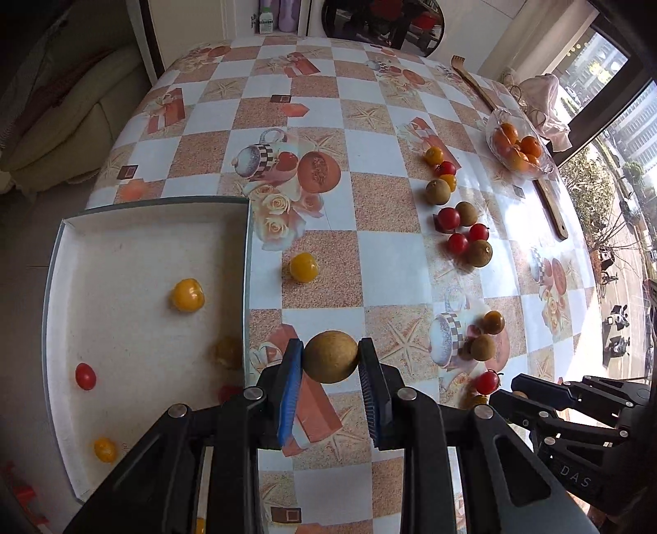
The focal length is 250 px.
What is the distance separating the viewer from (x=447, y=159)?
26.1 cm

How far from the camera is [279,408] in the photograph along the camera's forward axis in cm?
7.0

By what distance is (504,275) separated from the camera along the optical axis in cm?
23.0

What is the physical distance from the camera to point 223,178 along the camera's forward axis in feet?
0.701

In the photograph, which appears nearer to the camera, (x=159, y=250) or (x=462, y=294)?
(x=159, y=250)

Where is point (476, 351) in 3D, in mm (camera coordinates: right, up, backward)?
(127, -62, -190)

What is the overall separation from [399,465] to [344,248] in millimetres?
194

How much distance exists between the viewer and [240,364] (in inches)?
6.28

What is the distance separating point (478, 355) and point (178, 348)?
24.8 centimetres

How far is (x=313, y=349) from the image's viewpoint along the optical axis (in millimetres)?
111

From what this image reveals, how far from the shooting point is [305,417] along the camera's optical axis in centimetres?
17.1

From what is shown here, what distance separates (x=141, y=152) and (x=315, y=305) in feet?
0.881

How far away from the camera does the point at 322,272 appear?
0.203m

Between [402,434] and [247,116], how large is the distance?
0.319m

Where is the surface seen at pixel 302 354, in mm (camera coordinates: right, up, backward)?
(-13, -35, -115)

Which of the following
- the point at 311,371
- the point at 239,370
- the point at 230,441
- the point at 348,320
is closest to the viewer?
the point at 230,441

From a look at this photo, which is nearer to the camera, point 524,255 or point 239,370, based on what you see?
point 239,370

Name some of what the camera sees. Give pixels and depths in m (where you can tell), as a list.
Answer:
- white tray (122, 229): 0.176 m
- table (311, 102): 0.258 m
- brown longan (330, 356): 0.108 m
- long wooden stick (550, 197)
